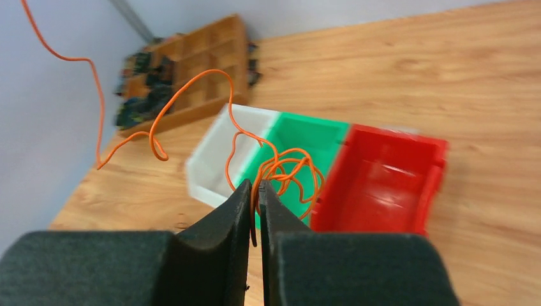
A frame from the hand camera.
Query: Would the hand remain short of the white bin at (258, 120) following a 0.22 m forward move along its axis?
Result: yes
